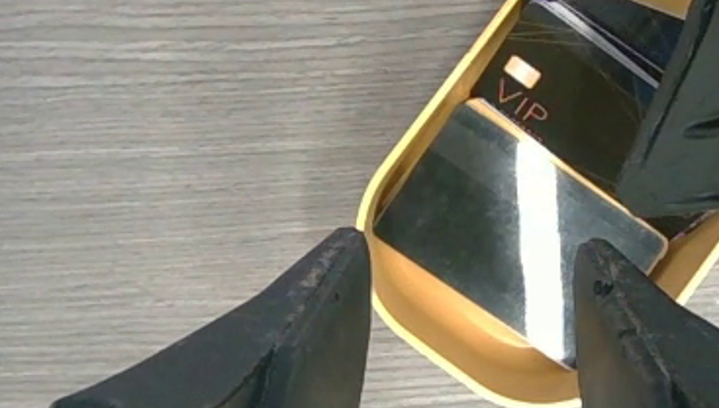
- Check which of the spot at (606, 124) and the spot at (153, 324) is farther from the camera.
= spot at (153, 324)
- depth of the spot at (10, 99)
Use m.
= 0.318
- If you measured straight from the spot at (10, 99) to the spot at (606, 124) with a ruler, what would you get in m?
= 0.210
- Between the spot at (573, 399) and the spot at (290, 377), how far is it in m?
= 0.193
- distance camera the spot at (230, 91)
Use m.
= 0.309
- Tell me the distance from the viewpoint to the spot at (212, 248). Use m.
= 0.315
